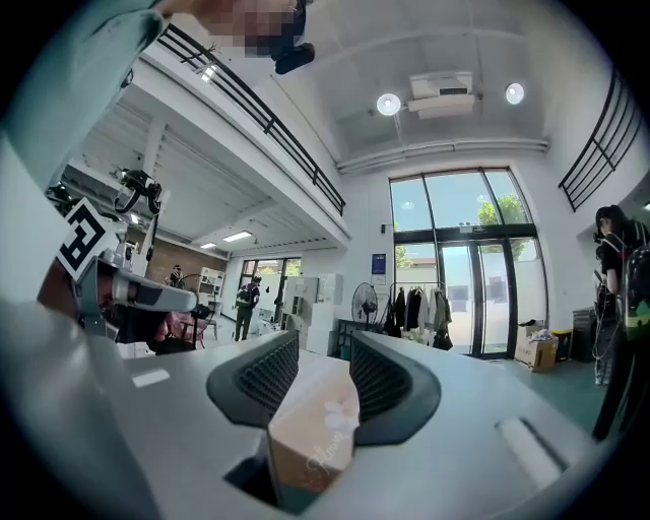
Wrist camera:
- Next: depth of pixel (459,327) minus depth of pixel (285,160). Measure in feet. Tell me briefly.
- Relative to pixel (285,160), pixel (459,327) is further back by 1.3 ft.
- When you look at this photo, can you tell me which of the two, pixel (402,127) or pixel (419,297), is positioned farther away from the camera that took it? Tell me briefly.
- As for pixel (402,127) and pixel (419,297), the farther away is pixel (402,127).
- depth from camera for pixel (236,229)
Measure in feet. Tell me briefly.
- From where the picture was taken, pixel (236,229) is about 11.9 ft away.
